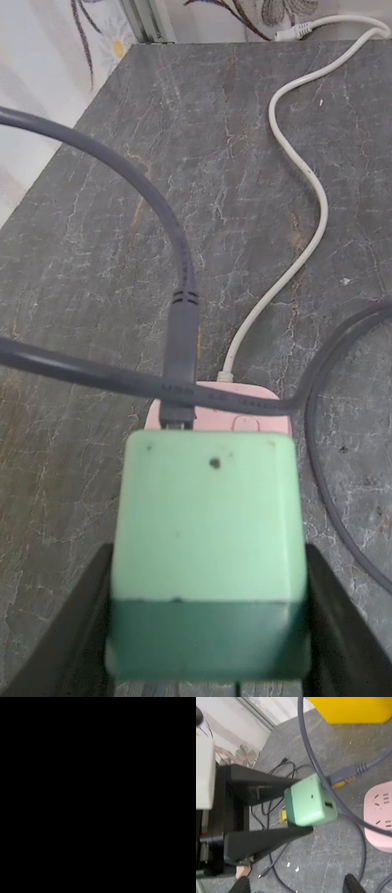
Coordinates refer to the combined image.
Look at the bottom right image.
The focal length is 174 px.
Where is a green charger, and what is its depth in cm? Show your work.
Position in the image: (305, 804)
Edge pixels: (292, 784), (314, 825)
Size in pixels = sqrt((314 - 292)^2 + (825 - 784)^2) = 47 px
True size: about 4.2 cm
Distance from the camera = focal length * true size / size in pixels = 174 * 4.2 / 47 = 15.5 cm
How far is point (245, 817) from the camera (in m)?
0.194
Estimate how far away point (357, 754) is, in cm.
39.1
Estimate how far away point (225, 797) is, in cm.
15.3
